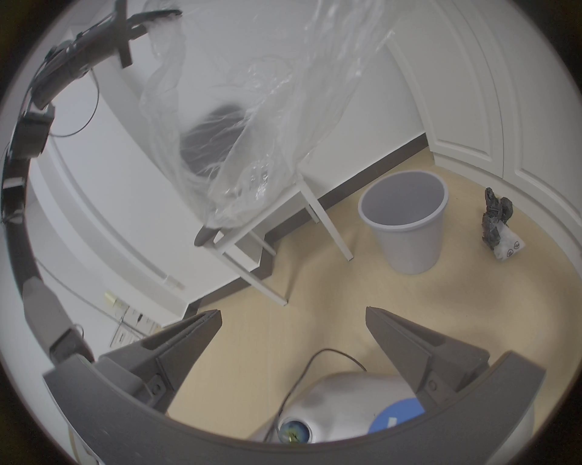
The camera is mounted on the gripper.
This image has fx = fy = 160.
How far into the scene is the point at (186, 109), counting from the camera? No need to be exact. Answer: 0.58 metres
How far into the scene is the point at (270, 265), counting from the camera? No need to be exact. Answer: 0.89 metres
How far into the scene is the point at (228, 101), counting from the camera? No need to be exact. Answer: 0.59 metres
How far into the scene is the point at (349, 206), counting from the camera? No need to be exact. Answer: 0.84 metres
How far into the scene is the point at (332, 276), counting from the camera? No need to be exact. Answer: 0.60 metres
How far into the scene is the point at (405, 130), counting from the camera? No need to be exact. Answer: 0.68 metres
